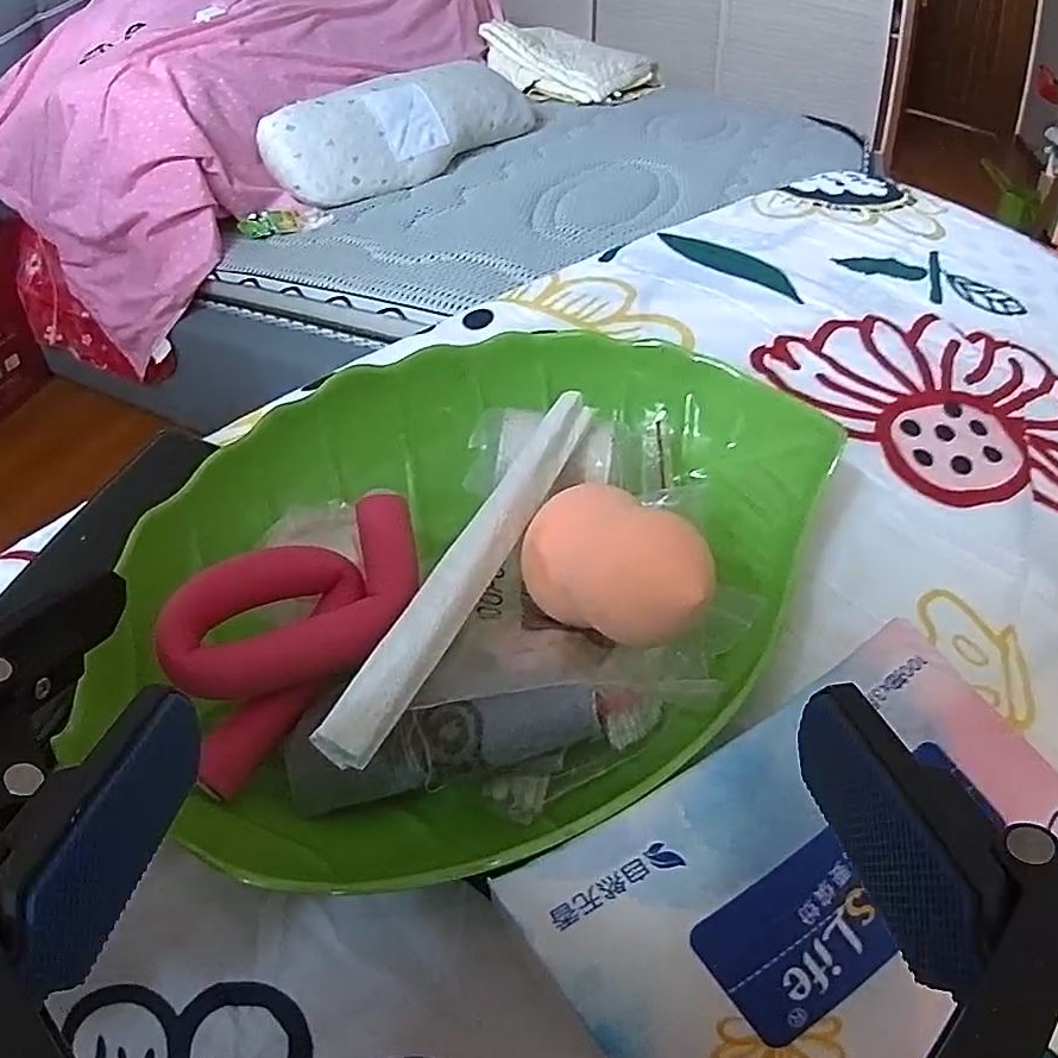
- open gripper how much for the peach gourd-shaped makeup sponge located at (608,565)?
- around 3.2 centimetres
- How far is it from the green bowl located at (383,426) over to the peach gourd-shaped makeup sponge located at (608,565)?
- around 11.9 centimetres
